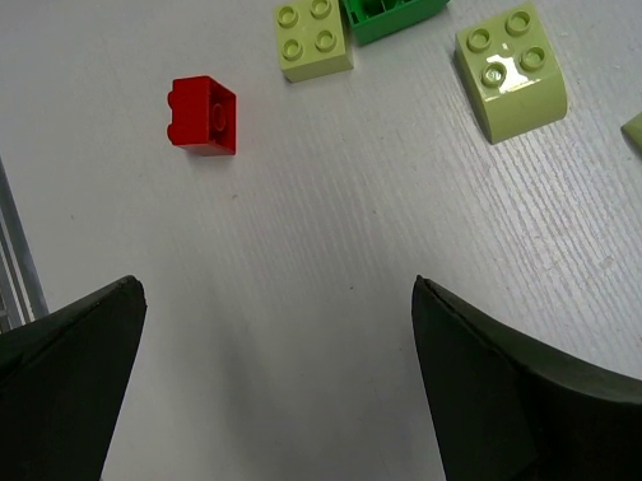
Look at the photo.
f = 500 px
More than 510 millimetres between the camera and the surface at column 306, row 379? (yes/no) no
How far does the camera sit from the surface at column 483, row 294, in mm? I'd estimate 225 millimetres.
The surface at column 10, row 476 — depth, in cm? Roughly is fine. Close to 8 centimetres.
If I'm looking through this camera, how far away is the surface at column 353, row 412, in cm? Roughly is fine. Roughly 24 centimetres from the viewpoint.
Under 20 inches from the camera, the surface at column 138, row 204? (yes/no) yes
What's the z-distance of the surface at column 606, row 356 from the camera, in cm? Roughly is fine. The surface at column 606, row 356 sits about 21 centimetres away.
